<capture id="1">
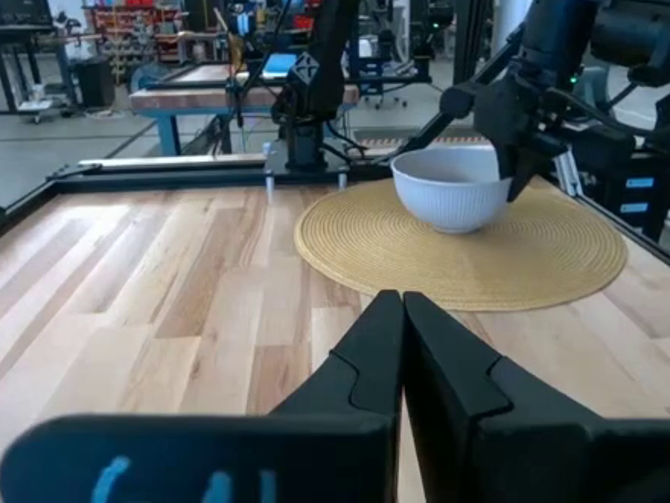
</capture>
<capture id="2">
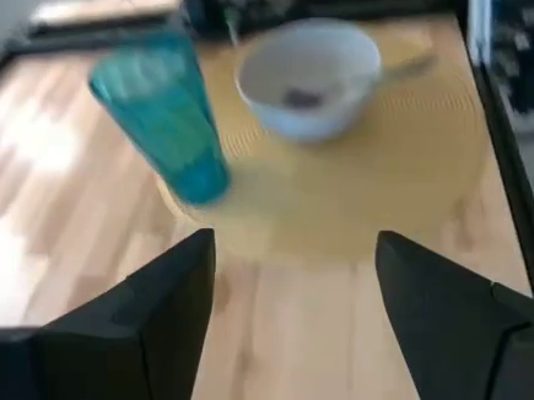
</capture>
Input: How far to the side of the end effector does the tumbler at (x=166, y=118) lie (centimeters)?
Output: left 9.1
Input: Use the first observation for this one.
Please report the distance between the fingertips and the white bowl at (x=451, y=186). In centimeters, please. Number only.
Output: 41.9
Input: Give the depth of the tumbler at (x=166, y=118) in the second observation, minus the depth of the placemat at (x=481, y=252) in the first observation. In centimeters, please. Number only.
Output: -22.0
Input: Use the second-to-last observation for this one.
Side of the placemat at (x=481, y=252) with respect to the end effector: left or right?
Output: right
